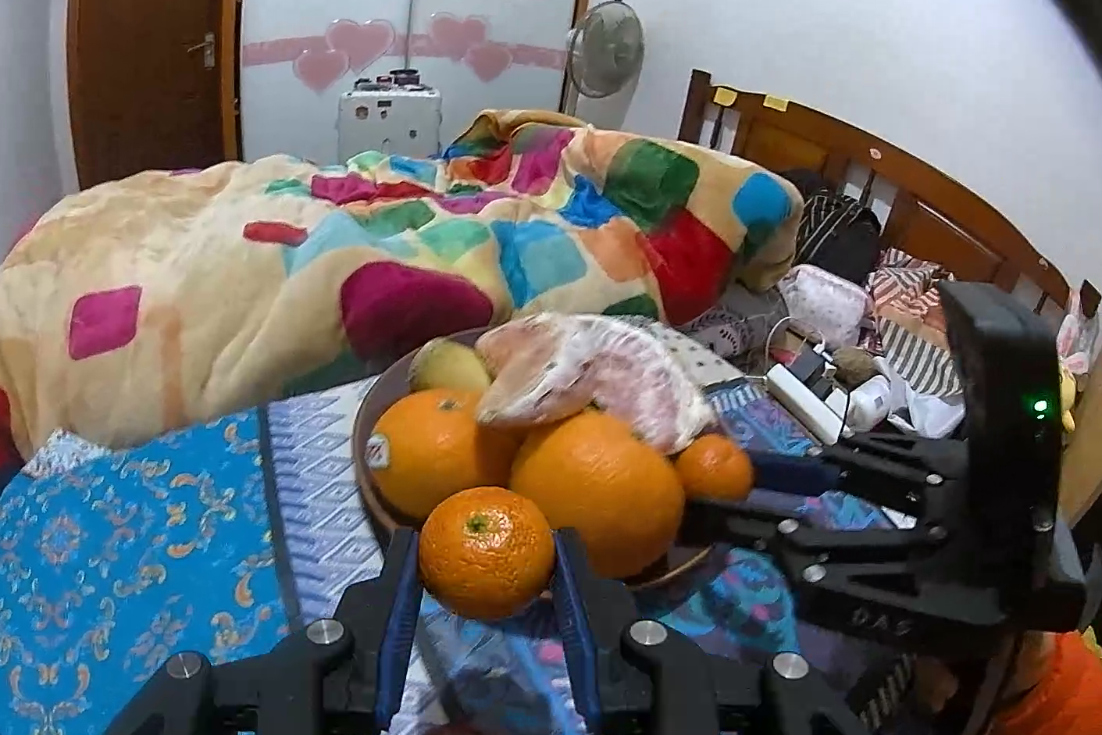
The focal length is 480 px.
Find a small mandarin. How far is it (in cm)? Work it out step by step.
Pixel: (485, 551)
Endpoints: (420, 554), (555, 554)
Size in pixels = 555 - 420 = 135 px
True size: about 3.2 cm
Distance from the camera = focal length * true size / size in pixels = 480 * 3.2 / 135 = 11.4 cm
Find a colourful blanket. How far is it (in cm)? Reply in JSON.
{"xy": [333, 259], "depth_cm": 41.8}
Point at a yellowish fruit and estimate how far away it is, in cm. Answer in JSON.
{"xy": [448, 366], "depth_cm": 24.0}
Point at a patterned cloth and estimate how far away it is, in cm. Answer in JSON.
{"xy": [119, 543], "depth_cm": 18.0}
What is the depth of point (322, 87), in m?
1.486
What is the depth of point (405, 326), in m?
0.426
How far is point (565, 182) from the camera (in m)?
0.761
